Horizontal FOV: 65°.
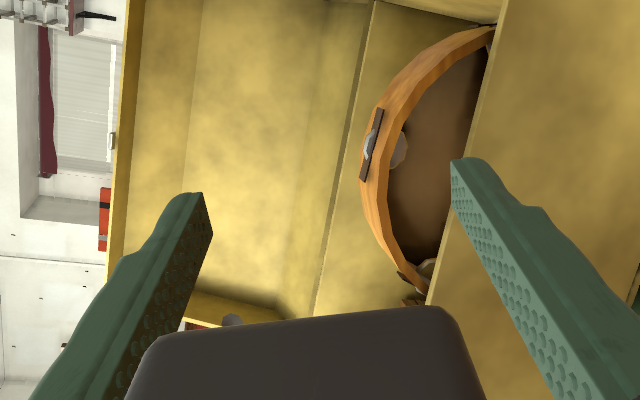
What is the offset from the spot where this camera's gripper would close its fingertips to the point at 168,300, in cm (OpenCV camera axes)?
(-4.0, 2.6, -4.3)

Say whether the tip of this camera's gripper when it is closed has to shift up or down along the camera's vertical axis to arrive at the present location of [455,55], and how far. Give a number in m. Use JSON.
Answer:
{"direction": "up", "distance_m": 0.077}

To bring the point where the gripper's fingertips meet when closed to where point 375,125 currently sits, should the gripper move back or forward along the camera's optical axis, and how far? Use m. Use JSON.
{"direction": "forward", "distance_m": 0.128}

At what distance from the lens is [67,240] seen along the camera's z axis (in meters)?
3.28

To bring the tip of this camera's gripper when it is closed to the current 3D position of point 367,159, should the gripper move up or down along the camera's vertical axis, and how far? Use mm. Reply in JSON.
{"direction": "up", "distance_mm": 23}

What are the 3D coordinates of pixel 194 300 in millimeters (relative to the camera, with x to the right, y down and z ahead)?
(-160, 128, 644)

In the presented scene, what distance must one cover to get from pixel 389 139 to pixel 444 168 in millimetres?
71

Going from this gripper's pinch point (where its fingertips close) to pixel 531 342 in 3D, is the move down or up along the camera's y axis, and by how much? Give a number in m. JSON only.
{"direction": "down", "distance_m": 0.030}

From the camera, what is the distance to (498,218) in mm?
125

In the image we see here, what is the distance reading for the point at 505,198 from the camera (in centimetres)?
13.3

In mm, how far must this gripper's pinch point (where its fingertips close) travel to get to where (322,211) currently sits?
416

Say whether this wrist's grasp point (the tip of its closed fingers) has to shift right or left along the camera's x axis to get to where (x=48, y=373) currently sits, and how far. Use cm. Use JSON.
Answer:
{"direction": "left", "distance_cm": 5.4}

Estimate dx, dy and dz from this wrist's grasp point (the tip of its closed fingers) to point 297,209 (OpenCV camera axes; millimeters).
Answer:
(-30, 12, 447)

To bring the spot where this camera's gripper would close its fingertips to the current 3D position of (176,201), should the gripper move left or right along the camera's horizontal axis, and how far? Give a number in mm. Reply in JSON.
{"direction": "left", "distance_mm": 48}

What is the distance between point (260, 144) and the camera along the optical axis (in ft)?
2.00

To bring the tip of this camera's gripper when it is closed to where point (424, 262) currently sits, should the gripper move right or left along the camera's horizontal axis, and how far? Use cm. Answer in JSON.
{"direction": "right", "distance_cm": 6.5}

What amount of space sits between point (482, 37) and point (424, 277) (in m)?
0.15

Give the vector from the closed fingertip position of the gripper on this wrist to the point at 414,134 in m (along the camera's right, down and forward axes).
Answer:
(0.058, -0.041, 0.154)

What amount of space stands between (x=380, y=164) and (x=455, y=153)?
0.07 metres

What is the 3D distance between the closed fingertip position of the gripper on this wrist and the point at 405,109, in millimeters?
125
